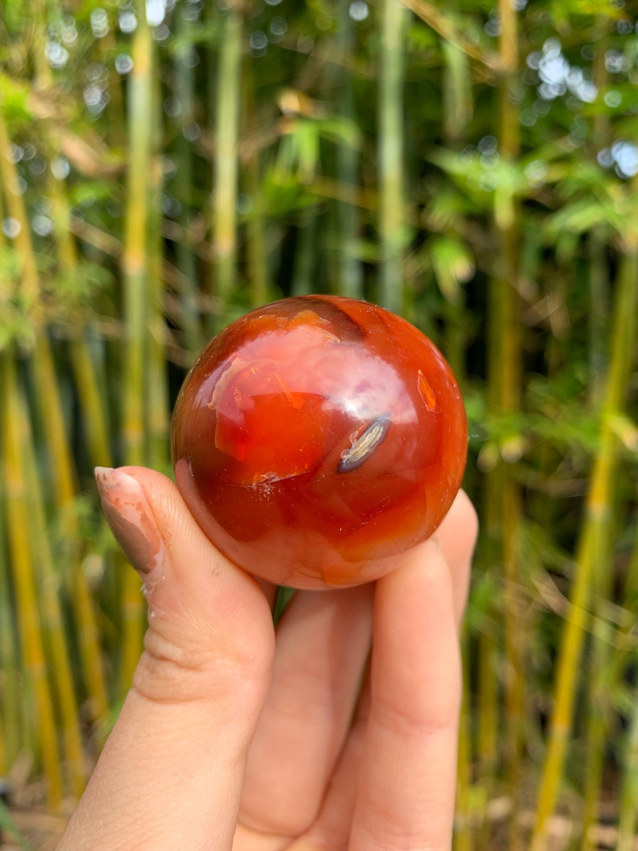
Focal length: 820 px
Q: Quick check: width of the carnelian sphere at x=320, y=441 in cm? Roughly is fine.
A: Approximately 5 cm
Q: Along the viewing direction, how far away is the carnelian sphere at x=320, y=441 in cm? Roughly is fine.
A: Approximately 14 cm
